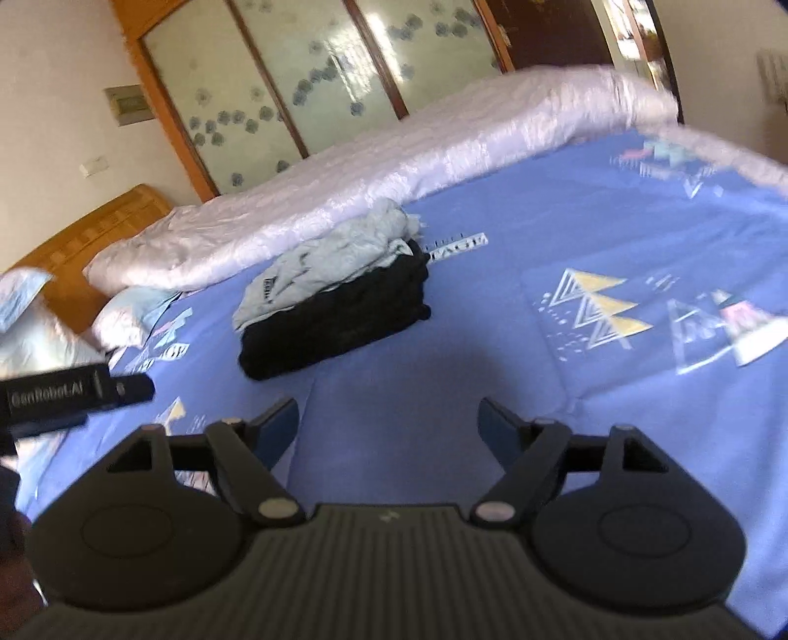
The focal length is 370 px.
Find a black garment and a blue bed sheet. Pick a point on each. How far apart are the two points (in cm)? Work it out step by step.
Black garment: at (381, 303), depth ≈ 42.4 cm
Blue bed sheet: at (622, 287), depth ≈ 31.4 cm
Difference in the image plane ≈ 24.2 cm
Depth difference = 42.4 − 31.4 = 11.0 cm
Straight-line distance = √(difference in the image plane² + depth difference²) = √(24.2² + 11.0²) = 26.6 cm
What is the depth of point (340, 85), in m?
1.838
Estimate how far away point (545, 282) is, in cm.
37.2
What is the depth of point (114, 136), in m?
1.408
